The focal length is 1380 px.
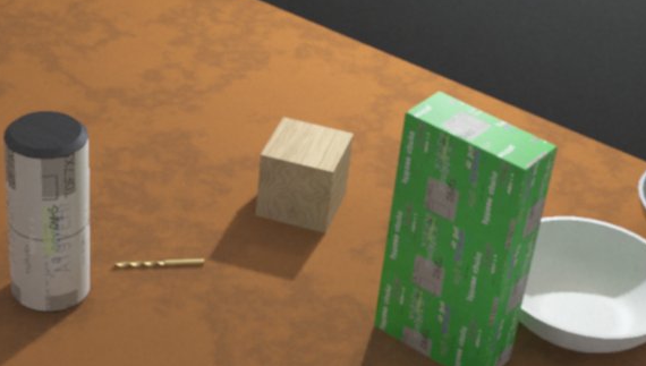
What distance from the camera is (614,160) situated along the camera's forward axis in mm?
1166

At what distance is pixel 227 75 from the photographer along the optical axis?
122.3 centimetres

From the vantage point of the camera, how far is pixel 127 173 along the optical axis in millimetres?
1085

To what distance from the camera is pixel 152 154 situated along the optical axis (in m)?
1.110

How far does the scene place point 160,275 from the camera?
98.5 centimetres

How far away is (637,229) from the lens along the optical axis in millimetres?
1086

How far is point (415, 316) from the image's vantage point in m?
0.930

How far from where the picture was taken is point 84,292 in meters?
0.947

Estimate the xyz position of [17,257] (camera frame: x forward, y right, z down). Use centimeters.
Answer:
(91.8, -20.3, 5.0)

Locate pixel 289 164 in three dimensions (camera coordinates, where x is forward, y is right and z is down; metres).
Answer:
(1.020, -0.025, -0.013)

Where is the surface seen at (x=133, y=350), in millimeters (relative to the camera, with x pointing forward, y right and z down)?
(918, -126, 112)

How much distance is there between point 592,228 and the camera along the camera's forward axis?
1018 mm
